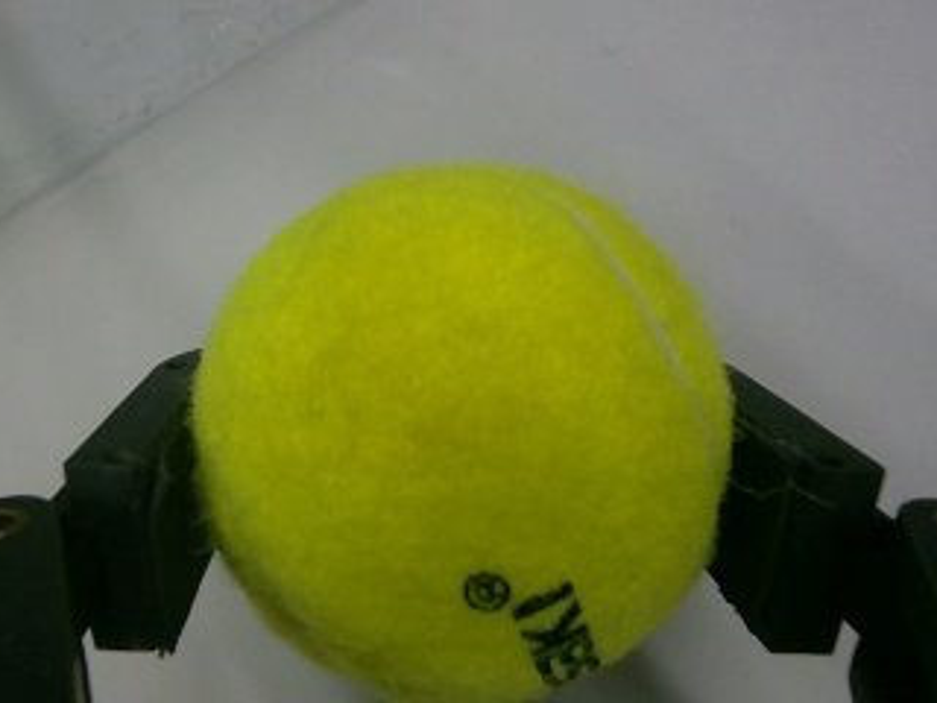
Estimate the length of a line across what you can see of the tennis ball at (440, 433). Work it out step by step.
Actual span ~ 6.0 cm
Edges: (194, 433), (730, 433)
Span in pixels = 730 - 194 = 536 px
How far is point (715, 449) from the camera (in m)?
0.068
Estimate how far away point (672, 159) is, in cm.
13.9
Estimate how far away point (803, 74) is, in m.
0.143
